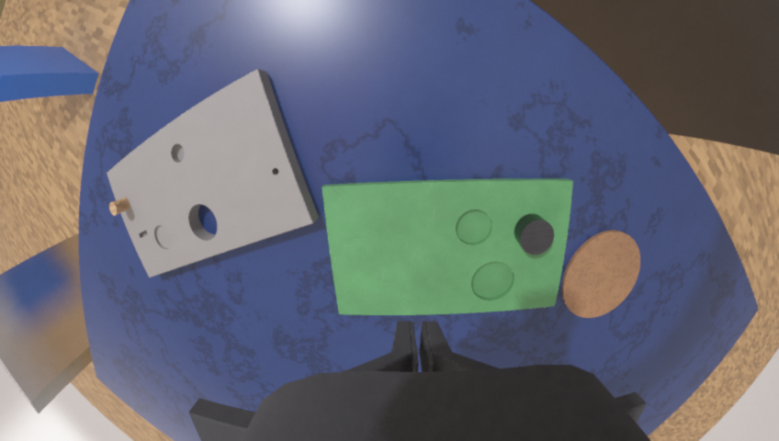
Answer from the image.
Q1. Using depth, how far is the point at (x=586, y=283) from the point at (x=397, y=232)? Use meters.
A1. 0.17

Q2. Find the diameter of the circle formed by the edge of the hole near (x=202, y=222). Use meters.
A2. 0.03

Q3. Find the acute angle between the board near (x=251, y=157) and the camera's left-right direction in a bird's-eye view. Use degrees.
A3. 18

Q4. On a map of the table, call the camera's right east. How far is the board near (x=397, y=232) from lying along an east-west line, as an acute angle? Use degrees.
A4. 3

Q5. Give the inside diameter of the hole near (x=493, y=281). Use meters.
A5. 0.04

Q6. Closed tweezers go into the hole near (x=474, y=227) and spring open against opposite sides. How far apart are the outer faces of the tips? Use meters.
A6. 0.03

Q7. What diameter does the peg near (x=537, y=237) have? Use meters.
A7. 0.03

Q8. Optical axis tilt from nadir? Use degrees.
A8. 18

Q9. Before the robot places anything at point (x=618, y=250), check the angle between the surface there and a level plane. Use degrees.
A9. 0

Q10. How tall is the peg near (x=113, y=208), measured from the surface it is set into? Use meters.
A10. 0.02

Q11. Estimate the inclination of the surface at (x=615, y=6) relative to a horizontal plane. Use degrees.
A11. 90

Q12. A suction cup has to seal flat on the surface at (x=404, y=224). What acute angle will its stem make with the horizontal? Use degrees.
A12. 90

